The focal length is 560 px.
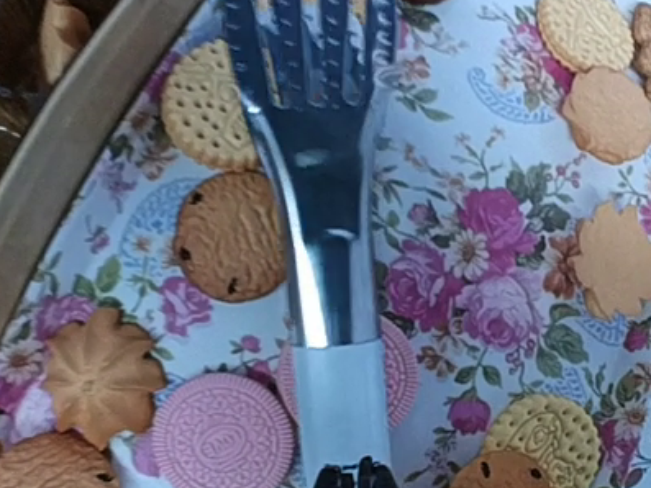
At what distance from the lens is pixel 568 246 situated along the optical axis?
0.651 ft

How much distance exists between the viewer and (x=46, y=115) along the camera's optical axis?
130mm

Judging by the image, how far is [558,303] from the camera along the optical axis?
7.63 inches

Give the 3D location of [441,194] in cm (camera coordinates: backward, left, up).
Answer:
(-19.5, -4.1, 1.8)

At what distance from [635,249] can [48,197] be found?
20.2 centimetres

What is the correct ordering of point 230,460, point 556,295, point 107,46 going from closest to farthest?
1. point 107,46
2. point 230,460
3. point 556,295

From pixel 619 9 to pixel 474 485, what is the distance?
0.213 metres

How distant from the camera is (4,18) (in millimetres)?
150

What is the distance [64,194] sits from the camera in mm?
159

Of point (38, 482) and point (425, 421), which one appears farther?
point (425, 421)

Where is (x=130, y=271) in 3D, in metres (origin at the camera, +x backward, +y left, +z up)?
(-0.178, 0.065, -0.010)

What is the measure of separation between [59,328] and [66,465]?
0.151 ft

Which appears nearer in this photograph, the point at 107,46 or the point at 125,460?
the point at 107,46

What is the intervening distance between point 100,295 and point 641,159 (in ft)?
0.722

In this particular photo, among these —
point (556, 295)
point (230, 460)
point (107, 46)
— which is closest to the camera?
point (107, 46)

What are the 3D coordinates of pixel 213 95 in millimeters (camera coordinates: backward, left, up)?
(-176, 37, 48)

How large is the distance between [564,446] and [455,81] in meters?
0.143

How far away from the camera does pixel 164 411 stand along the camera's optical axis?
0.165 metres

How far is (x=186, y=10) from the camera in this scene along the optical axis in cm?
17.6

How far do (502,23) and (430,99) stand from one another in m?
0.053

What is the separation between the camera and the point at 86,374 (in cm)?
15.8

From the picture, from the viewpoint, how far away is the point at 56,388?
15.9cm
